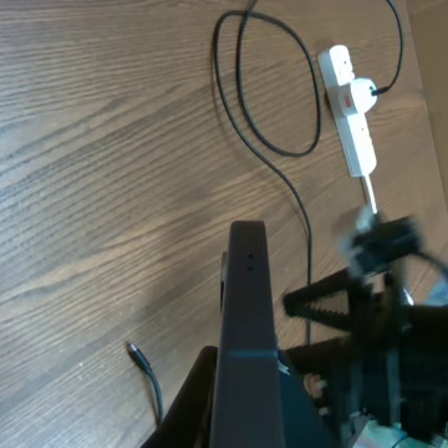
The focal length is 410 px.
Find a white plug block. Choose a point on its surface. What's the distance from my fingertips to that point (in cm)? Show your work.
Where the fingertips would meet: at (246, 367), depth ≈ 9.5 cm
White plug block: at (352, 100), depth ≈ 59.9 cm
Ahead = object depth - fingertip depth = 59.9 - 9.5 = 50.4 cm
Right of the fingertips ≈ 15.4 cm
Down from the fingertips ≈ -21.9 cm
Straight-line distance = √(ahead² + right² + down²) = √(50.4² + 15.4² + (-21.9)²) = 57.1 cm
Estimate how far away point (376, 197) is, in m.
0.739
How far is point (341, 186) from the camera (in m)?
0.660
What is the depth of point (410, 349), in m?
0.261
